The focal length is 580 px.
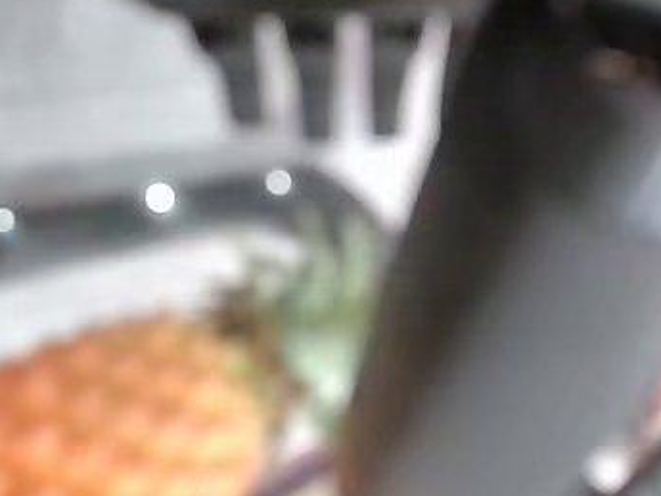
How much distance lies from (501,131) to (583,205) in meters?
0.010

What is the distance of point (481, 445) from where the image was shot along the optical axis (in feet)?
0.232

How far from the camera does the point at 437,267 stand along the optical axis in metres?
0.062

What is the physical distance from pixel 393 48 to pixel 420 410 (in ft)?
0.328

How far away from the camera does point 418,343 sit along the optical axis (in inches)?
2.69

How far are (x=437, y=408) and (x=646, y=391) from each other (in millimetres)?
23

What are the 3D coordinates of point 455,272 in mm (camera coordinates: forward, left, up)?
(60, -13, -2)

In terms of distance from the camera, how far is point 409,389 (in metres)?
0.072

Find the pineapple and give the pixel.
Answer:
[46, 477]

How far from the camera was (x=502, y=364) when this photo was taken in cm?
6.2

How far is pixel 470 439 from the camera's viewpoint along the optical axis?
71 mm

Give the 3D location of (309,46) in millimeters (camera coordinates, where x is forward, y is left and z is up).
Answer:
(151, 5, 54)

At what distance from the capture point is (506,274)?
56 mm

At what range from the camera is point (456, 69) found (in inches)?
2.42
